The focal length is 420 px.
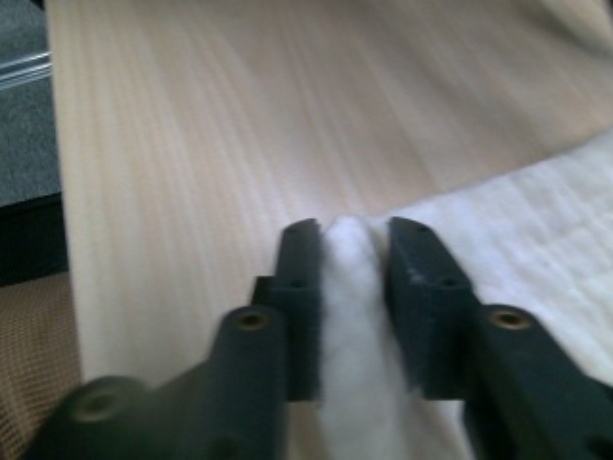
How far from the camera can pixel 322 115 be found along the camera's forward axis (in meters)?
0.138

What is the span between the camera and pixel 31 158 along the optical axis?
0.951 m

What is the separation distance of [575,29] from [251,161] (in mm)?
131

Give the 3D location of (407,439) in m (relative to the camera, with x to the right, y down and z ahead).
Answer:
(0.019, 0.040, 0.078)

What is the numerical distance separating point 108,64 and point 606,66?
0.587ft

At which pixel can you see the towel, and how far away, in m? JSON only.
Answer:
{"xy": [583, 250], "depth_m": 0.110}

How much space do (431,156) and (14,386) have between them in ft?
0.650

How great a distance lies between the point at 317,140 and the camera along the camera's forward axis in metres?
0.134

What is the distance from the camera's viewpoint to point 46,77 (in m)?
1.054

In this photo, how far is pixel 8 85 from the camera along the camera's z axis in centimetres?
104.8

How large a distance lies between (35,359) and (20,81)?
112.9 centimetres

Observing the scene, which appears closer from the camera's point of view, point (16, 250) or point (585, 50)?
point (585, 50)

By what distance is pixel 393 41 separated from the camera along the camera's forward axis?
152mm

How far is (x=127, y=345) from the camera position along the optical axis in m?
0.109

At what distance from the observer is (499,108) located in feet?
0.447

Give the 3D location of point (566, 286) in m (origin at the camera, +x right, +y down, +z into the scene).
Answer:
(0.068, 0.015, 0.106)

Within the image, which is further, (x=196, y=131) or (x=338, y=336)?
(x=196, y=131)

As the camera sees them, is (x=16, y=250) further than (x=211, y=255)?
Yes
